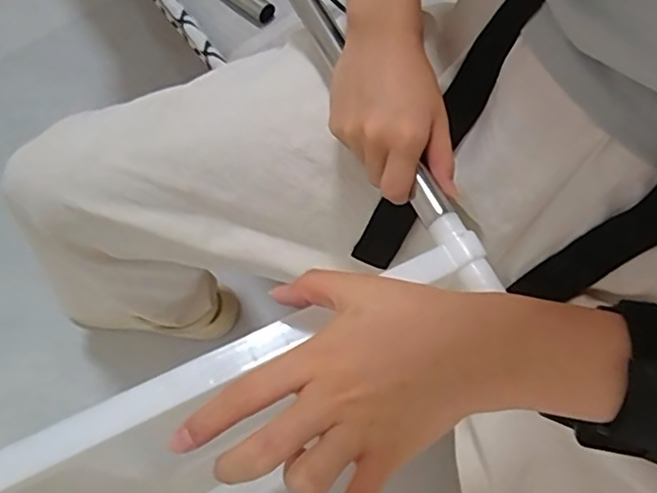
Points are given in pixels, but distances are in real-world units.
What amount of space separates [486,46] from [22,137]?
1050 mm

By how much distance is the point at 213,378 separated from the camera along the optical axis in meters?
0.311

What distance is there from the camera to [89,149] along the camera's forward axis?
18.21 inches

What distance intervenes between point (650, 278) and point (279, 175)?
0.889ft

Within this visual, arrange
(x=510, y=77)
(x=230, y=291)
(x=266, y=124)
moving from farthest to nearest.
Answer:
(x=230, y=291)
(x=266, y=124)
(x=510, y=77)

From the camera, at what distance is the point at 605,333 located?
0.233 metres

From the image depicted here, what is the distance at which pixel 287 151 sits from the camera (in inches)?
17.26

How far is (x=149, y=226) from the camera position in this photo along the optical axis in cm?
48.2

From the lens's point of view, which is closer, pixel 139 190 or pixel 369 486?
pixel 369 486

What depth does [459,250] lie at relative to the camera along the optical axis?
13.45 inches

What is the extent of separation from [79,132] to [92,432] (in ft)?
0.897

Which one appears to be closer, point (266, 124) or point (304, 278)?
point (304, 278)

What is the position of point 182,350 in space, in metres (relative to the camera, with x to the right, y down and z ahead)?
(-0.228, 0.164, 0.963)

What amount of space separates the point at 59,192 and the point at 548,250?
0.371 m

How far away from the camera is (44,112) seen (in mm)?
1167

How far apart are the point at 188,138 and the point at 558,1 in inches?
11.22

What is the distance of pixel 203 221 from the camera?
47.7 centimetres

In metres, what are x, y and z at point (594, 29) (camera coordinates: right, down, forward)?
(0.141, -0.115, 0.285)

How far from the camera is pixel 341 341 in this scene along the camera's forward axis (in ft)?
0.894

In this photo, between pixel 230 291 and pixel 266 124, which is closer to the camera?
pixel 266 124

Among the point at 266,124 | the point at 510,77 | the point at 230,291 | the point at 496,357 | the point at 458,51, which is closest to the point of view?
the point at 496,357

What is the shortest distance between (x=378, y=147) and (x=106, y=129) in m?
0.238

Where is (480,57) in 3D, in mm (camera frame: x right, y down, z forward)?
(104, -129, 378)
